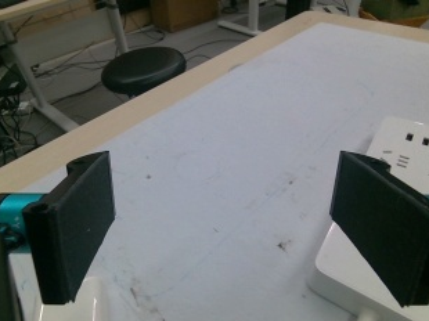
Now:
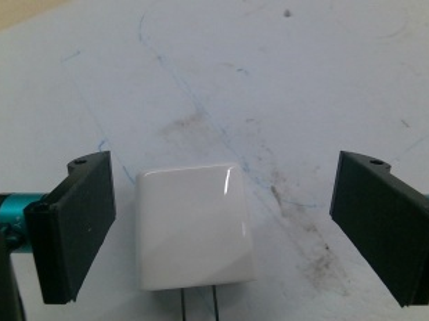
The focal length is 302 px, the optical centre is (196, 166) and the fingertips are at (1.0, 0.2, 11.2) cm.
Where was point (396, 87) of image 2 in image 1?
[211, 208]
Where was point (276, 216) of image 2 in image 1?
[132, 307]
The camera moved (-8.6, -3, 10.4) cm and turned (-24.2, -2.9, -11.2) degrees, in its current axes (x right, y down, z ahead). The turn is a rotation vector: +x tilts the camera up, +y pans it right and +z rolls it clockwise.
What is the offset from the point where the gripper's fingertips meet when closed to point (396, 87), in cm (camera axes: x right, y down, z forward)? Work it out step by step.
Same point in image 1: (211, 208)
Lens distortion: small
Corrected for the turn = (211, 208) rotated by (24.2, 2.9, 11.2) degrees = (231, 82)
Parallax in x = 231 − 396 = -165 px
Pixels from centre = 231 − 196 = 35 px
Depth = (focal length × move right − pixels from centre × move ahead) / parallax = (302 × (-8.6) − 35 × 10.4) / (-165) = (-2597.2 − 364) / (-165) = -2961.2 / (-165) = 17.9 cm
Right of the camera = (x − centre x) × depth / focal length = (396 − 196) × 17.9 / 302 = 11.9 cm
Down from the camera = (y − centre y) × depth / focal length = (87 − 166) × 17.9 / 302 = -4.7 cm
From the fingertips = (right, down, depth) − fingertips = (11.9, -4.7, 17.9) − (1.0, 0.2, 11.2) = (10.9, -4.9, 6.7) cm
If I closed now, would that point be between the fingertips? no
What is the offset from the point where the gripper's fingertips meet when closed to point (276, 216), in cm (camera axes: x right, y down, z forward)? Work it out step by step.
Same point in image 1: (132, 307)
Lens distortion: small
Corrected for the turn = (132, 307) rotated by (24.2, 2.9, 11.2) degrees = (141, 159)
Parallax in x = 141 − 276 = -135 px
Pixels from centre = 141 − 196 = -55 px
Depth = (focal length × move right − pixels from centre × move ahead) / parallax = (302 × (-8.6) − (-55) × 10.4) / (-135) = (-2597.2 − (-572)) / (-135) = -2025.2 / (-135) = 15.0 cm
Right of the camera = (x − centre x) × depth / focal length = (276 − 196) × 15.0 / 302 = 4.0 cm
Down from the camera = (y − centre y) × depth / focal length = (216 − 166) × 15.0 / 302 = 2.5 cm
From the fingertips = (right, down, depth) − fingertips = (4.0, 2.5, 15.0) − (1.0, 0.2, 11.2) = (3.0, 2.3, 3.8) cm
If I closed now, would that point be between the fingertips? no
